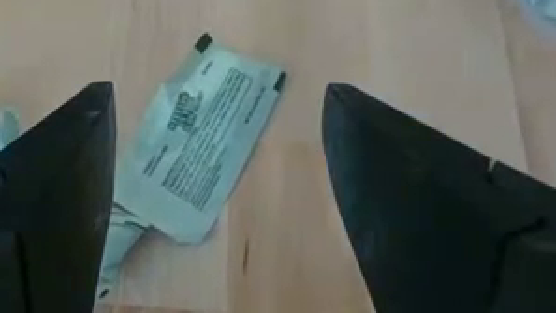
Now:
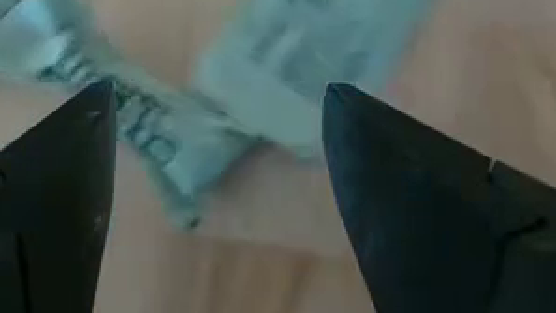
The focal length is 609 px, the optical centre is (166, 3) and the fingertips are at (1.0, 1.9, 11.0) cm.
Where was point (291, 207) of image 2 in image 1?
[174, 278]
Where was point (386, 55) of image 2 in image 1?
[232, 168]
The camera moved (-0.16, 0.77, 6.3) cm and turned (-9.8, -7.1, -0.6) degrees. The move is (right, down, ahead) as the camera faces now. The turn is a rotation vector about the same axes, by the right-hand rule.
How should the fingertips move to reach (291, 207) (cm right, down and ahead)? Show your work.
Same point in image 1: (174, 278)
Lens distortion: small
Without the rotation = (174, 278) rotated by (9.8, 7.1, 0.6) degrees = (245, 163)
Shift in x = 245 - 291 = -46 px
Pixels from centre = 245 - 166 = 79 px
Depth = (focal length * move right - pixels from centre * move ahead) / shift = (609 * (-0.16) - 79 * 6.3) / (-46) = (-97.44 - 497.7) / (-46) = -595.14 / (-46) = 12.9 cm
Right of the camera = (x - centre x) * depth / focal length = (291 - 166) * 12.9 / 609 = 2.6 cm
Down from the camera = (y - centre y) * depth / focal length = (207 - 3) * 12.9 / 609 = 4.3 cm
From the fingertips = (right, down, depth) - fingertips = (2.6, 4.3, 12.9) - (1.0, 1.9, 11.0) = (1.6, 2.4, 1.9) cm
Between the fingers? no
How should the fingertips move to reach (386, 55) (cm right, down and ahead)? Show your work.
Same point in image 1: (232, 168)
Lens distortion: small
Without the rotation = (232, 168) rotated by (9.8, 7.1, 0.6) degrees = (305, 63)
Shift in x = 305 - 386 = -81 px
Pixels from centre = 305 - 166 = 139 px
Depth = (focal length * move right - pixels from centre * move ahead) / shift = (609 * (-0.16) - 139 * 6.3) / (-81) = (-97.44 - 875.7) / (-81) = -973.14 / (-81) = 12.0 cm
Right of the camera = (x - centre x) * depth / focal length = (386 - 166) * 12.0 / 609 = 4.3 cm
Down from the camera = (y - centre y) * depth / focal length = (55 - 3) * 12.0 / 609 = 1.0 cm
From the fingertips = (right, down, depth) - fingertips = (4.3, 1.0, 12.0) - (1.0, 1.9, 11.0) = (3.3, -0.9, 1.0) cm
Between the fingers? maybe
